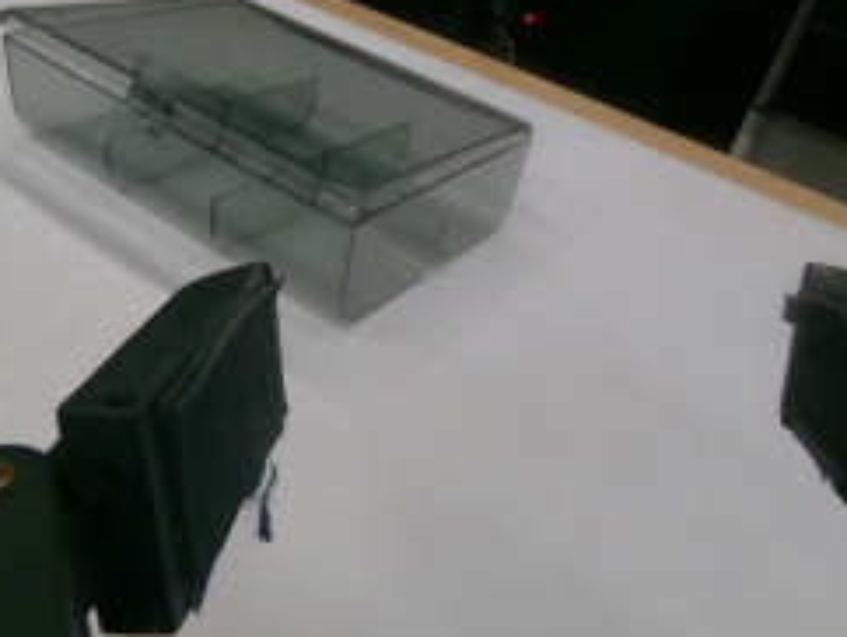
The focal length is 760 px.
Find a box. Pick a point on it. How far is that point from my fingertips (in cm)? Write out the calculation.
Where the fingertips would meet: pixel (534, 349), depth ~ 11.2 cm
Box: pixel (330, 166), depth ~ 24.9 cm
Ahead = object depth - fingertip depth = 24.9 - 11.2 = 13.7 cm
Right of the fingertips ~ -5.6 cm
Down from the fingertips ~ -5.0 cm
Straight-line distance = sqrt(ahead**2 + right**2 + down**2) = sqrt(13.7**2 + (-5.6)**2 + (-5.0)**2) = 15.6 cm
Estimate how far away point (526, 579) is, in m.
0.199
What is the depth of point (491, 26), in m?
2.013
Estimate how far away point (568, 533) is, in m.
0.213
